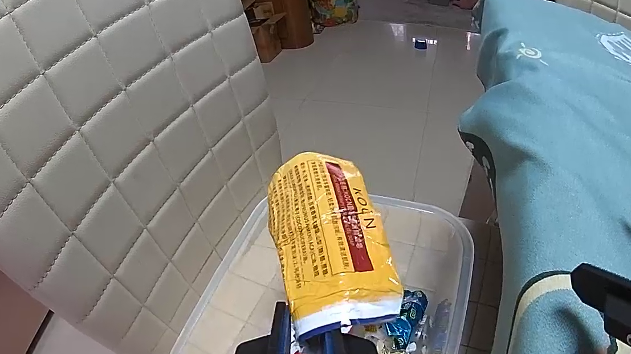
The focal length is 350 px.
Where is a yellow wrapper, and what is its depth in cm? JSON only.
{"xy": [326, 230], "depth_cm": 12.1}
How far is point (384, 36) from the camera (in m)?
2.016
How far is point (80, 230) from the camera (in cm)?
26.3
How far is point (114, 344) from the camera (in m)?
0.322
